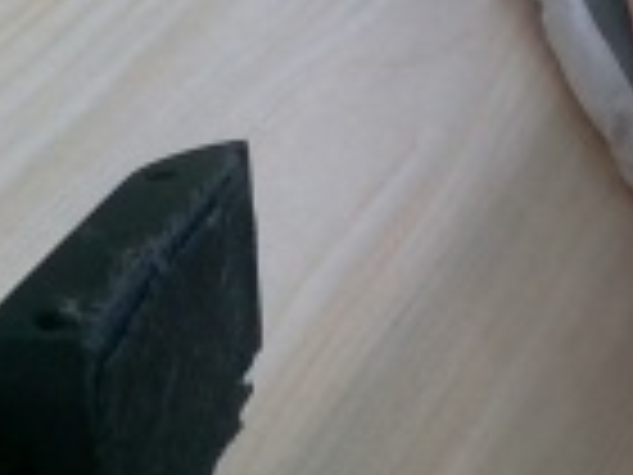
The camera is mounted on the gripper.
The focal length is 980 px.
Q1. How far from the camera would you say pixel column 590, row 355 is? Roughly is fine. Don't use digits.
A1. eight inches

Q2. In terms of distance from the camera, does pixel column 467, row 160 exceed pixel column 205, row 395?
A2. yes

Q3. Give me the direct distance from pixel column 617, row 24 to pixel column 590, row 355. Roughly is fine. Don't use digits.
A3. three inches

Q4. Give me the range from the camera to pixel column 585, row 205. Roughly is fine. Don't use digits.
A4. eight inches

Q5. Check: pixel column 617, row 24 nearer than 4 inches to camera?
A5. no

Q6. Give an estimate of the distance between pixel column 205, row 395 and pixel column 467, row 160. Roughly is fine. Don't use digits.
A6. five inches

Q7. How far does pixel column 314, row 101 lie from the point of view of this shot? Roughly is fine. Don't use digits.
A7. nine inches

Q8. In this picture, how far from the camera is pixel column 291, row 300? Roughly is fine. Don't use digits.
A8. eight inches

